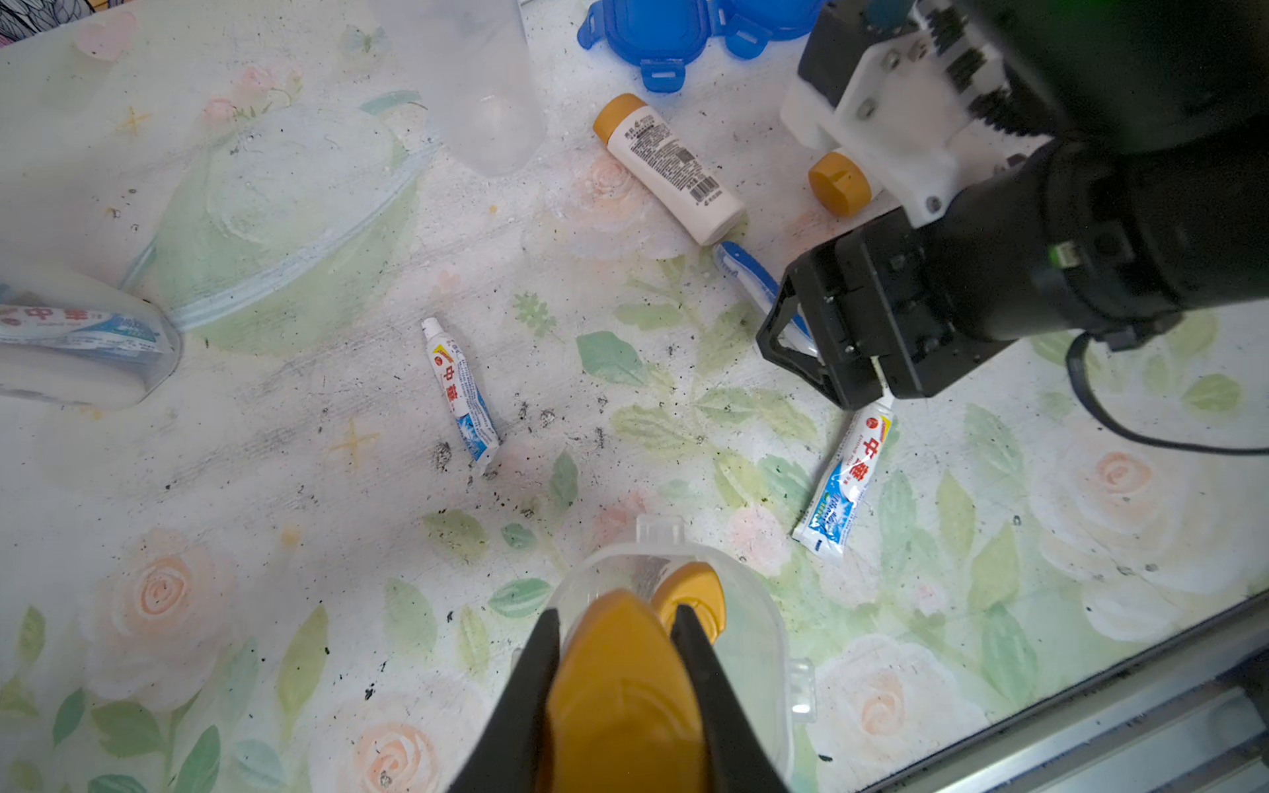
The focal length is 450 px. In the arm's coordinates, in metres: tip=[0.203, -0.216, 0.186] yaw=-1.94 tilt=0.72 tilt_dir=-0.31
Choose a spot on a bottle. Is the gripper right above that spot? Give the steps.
Bottle: pixel (621, 692)
Spot straight below the gripper: (621, 635)
Gap right in the image ≈ 0.002 m
Gap up in the image ≈ 0.000 m
Image right, in the arm's axes = (cos(yaw), sin(yaw)) = (cos(-1.94), sin(-1.94)) = (-0.361, -0.933)
Image up, in the arm's axes = (-sin(yaw), cos(yaw)) = (0.933, -0.361)
Move = gap right × image right + gap up × image up = 0.002 × (-0.361, -0.933) + 0.000 × (0.933, -0.361) = (-0.001, -0.002) m
Target = tip + move = (0.203, -0.216) + (-0.001, -0.002) = (0.202, -0.218) m
Length of the move = √((-0.001)² + (-0.002)²) = 0.002 m
Lined up (within 0.02 m)? 0.002 < 0.02, so yes
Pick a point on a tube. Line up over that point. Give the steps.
Tube: pixel (459, 390)
Spot straight below the gripper: (621, 635)
Gap right in the image ≈ -0.107 m
Gap up in the image ≈ 0.089 m
Image right, in the arm's axes = (cos(yaw), sin(yaw)) = (cos(-1.94), sin(-1.94)) = (-0.361, -0.933)
Image up, in the arm's axes = (-sin(yaw), cos(yaw)) = (0.933, -0.361)
Move = gap right × image right + gap up × image up = -0.107 × (-0.361, -0.933) + 0.089 × (0.933, -0.361) = (0.122, 0.068) m
Target = tip + move = (0.203, -0.216) + (0.122, 0.068) = (0.325, -0.148) m
Length of the move = √(0.122² + 0.068²) = 0.140 m
Lined up to begin with (within 0.02 m)? 0.140 ≥ 0.02, so no
